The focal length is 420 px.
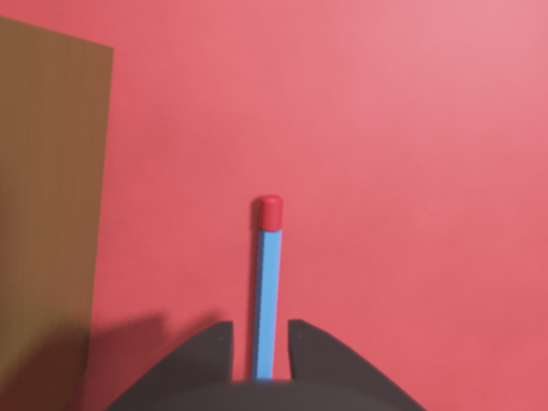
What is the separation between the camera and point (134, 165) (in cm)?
13.3

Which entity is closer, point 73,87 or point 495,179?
point 73,87

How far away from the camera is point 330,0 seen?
0.123 metres

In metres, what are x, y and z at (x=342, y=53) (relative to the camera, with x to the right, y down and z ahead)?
(0.021, -0.046, 0.127)

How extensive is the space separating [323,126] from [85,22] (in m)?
0.077

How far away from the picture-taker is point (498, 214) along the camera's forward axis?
0.144 metres

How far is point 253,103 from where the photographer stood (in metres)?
0.130

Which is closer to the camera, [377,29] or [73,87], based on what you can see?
[73,87]

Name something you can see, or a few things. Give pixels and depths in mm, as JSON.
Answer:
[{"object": "pencil", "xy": [266, 285], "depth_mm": 139}]

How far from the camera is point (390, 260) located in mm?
146

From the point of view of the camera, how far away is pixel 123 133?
130 mm

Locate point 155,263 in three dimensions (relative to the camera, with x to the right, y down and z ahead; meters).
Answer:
(-0.040, 0.020, 0.143)

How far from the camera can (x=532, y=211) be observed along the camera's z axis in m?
0.144

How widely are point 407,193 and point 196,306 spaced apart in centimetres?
8.3

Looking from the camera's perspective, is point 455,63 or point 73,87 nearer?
point 73,87

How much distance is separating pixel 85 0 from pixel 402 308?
0.143 metres

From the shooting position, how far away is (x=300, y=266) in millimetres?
145

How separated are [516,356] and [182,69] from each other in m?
0.160
